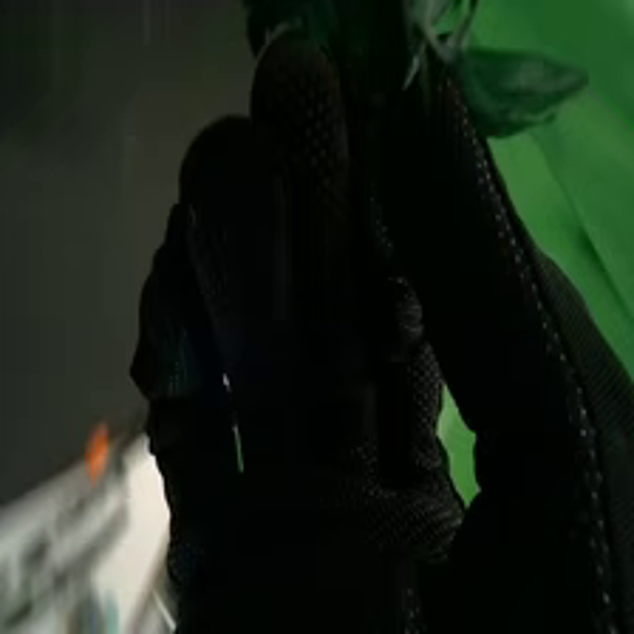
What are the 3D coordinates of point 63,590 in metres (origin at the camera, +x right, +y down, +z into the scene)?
(-0.193, 0.116, 0.238)

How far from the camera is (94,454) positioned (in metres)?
0.218

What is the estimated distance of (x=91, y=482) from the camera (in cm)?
22.5

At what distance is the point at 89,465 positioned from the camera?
8.52 inches

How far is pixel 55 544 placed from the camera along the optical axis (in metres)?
0.214

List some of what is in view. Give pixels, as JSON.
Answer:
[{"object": "leafy sprig", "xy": [519, 91]}]

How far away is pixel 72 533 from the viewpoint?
0.225m

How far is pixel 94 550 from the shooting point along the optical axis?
256 millimetres

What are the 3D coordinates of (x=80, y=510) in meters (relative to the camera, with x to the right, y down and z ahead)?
(-0.170, 0.078, 0.225)

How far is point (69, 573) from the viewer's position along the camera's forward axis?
23.8 cm

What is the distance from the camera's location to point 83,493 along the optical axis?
221 mm
